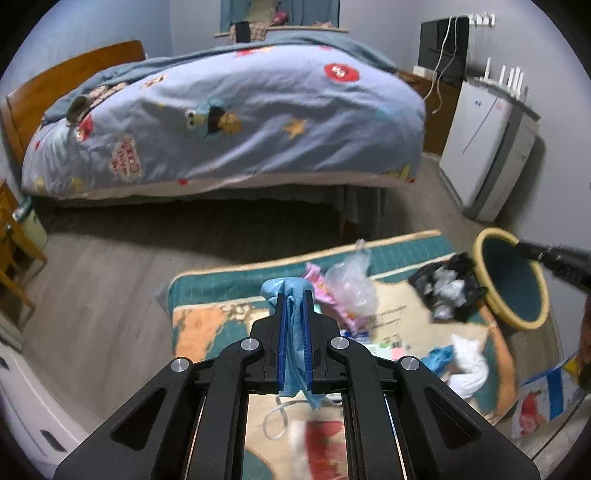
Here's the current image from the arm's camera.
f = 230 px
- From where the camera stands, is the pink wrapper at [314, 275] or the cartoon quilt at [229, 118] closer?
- the pink wrapper
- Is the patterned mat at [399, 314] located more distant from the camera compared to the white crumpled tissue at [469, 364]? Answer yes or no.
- yes
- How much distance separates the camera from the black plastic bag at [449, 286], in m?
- 0.281 metres
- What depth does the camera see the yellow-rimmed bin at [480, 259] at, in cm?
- 33.2 centimetres
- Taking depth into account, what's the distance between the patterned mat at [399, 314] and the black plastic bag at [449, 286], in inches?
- 3.5 inches
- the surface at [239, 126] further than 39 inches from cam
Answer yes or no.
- no
